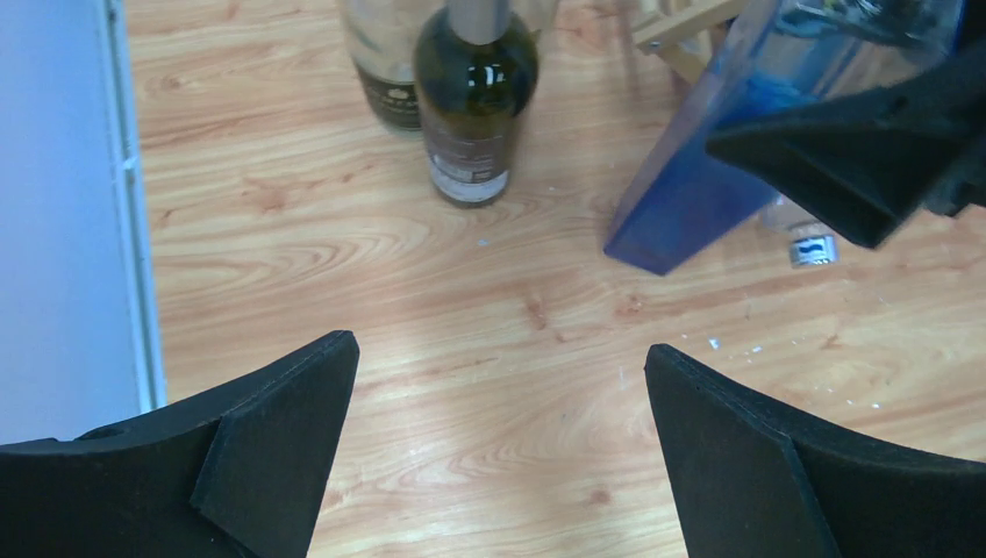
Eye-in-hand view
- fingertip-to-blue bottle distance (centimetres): 17.5
